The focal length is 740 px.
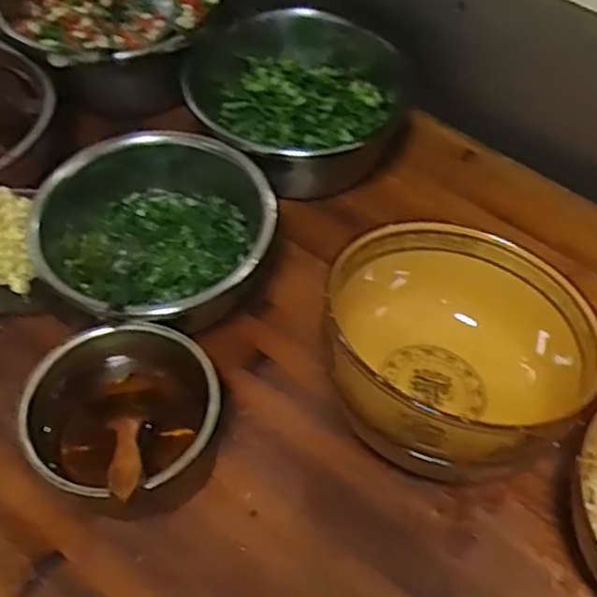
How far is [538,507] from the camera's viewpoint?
543mm

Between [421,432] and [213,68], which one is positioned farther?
[213,68]

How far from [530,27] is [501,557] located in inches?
19.70

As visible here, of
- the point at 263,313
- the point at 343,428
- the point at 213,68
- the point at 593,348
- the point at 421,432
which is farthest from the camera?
the point at 213,68

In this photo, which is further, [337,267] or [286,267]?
[286,267]

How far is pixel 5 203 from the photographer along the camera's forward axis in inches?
26.30

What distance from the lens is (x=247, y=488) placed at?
55.8 cm

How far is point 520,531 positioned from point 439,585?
0.07m

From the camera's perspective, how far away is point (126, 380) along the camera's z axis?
0.58m

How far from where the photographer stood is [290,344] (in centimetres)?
65.7

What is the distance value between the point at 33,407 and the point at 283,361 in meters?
0.21

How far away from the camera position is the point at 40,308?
645mm

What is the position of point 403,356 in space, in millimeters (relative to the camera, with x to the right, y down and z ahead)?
(83, 46, 574)

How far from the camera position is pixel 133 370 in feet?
1.89

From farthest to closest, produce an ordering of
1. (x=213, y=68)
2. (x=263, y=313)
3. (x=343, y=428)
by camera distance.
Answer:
(x=213, y=68), (x=263, y=313), (x=343, y=428)

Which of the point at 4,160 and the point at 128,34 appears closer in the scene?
the point at 4,160

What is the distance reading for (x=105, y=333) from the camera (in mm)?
550

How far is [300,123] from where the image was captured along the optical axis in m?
0.74

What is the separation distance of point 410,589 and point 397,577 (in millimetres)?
12

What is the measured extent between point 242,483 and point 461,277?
0.23 meters

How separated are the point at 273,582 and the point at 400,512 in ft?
0.35

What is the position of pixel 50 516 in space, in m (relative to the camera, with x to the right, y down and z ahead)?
(-0.182, 0.161, 0.549)

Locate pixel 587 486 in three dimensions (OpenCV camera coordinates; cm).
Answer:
(19.4, 12.6, 47.8)
